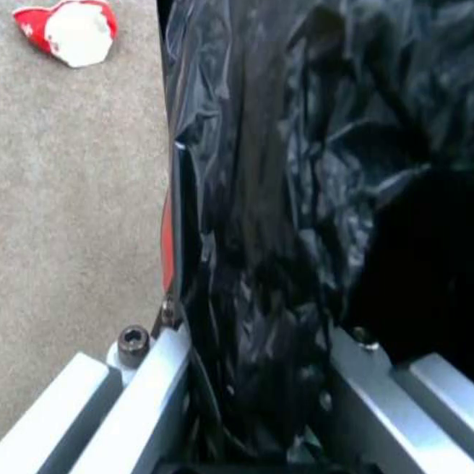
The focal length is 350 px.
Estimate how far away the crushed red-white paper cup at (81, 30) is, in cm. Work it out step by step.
Physical size: about 14.1 cm
Opposite edges: (30, 41), (116, 24)
Size in pixels = sqrt((116 - 30)^2 + (41 - 24)^2) = 88 px
Depth = focal length * physical size / size in pixels = 350 * 14.1 / 88 = 56.1 cm
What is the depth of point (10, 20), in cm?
58.5
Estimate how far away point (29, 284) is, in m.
0.421
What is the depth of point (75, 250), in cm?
45.4
